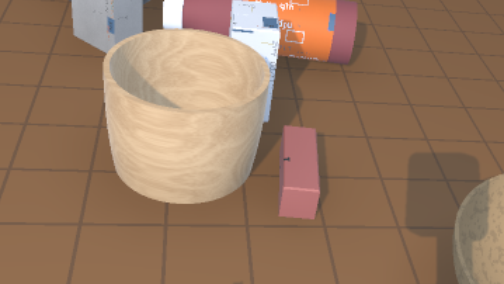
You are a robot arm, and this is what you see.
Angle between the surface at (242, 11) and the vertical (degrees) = 90
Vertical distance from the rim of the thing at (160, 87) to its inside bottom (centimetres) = 5
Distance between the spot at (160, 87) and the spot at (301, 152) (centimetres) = 9
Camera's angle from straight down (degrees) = 54
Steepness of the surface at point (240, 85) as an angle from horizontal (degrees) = 88
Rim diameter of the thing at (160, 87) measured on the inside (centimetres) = 8
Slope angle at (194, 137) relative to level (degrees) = 89
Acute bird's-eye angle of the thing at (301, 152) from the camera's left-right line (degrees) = 88
